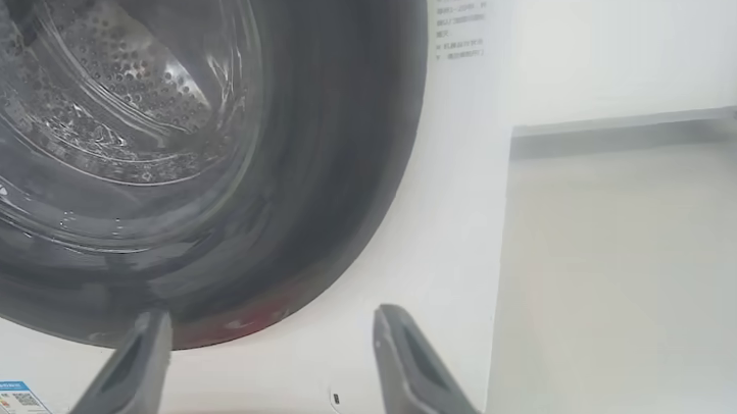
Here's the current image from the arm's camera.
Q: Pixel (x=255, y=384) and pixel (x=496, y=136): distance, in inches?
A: roughly 14.5in
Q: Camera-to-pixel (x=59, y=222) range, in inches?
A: roughly 15.6in
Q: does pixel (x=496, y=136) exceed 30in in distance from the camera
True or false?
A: false
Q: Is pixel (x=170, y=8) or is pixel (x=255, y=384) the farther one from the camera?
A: pixel (x=255, y=384)
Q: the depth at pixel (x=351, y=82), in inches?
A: roughly 11.4in
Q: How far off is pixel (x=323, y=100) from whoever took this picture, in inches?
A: roughly 11.8in
